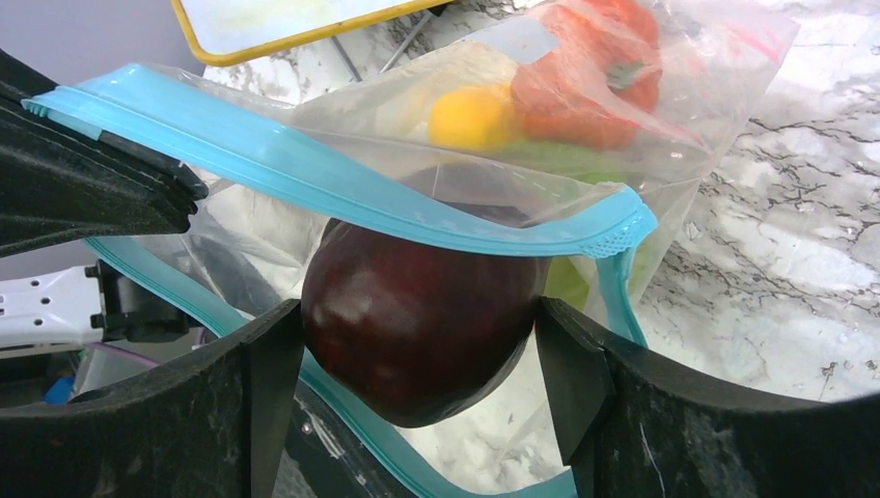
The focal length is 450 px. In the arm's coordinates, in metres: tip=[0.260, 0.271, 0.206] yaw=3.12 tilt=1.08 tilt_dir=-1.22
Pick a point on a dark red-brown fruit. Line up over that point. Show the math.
Dark red-brown fruit: pixel (415, 322)
Going straight down, the gripper lands at: (422, 307)
Error right in the image ≈ 0.020 m
Error up in the image ≈ -0.003 m
Image right, in the arm's axes = (cos(yaw), sin(yaw)) = (cos(3.12), sin(3.12)) = (-1.000, 0.022)
Image up, in the arm's axes = (-sin(yaw), cos(yaw)) = (-0.022, -1.000)
Move = error right · image right + error up · image up = 0.020 · (-1.000, 0.022) + (-0.003) · (-0.022, -1.000) = (-0.020, 0.003) m
New position = tip + move = (0.260, 0.271) + (-0.020, 0.003) = (0.240, 0.274) m
Distance to move = √((-0.020)² + 0.003²) = 0.02022 m
Lined up to begin with (within 0.02 m)? 0.02022 ≥ 0.02, so no
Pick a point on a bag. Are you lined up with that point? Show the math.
Bag: pixel (685, 93)
Going straight down, the gripper lands at: (422, 307)
Error right in the image ≈ 0.067 m
Error up in the image ≈ 0.119 m
Image right, in the arm's axes = (cos(yaw), sin(yaw)) = (cos(3.12), sin(3.12)) = (-1.000, 0.022)
Image up, in the arm's axes = (-sin(yaw), cos(yaw)) = (-0.022, -1.000)
Move = error right · image right + error up · image up = 0.067 · (-1.000, 0.022) + 0.119 · (-0.022, -1.000) = (-0.070, -0.118) m
New position = tip + move = (0.260, 0.271) + (-0.070, -0.118) = (0.190, 0.153) m
Distance to move = √((-0.070)² + (-0.118)²) = 0.137 m
Lined up (within 0.02 m)? 0.137 ≥ 0.02, so no
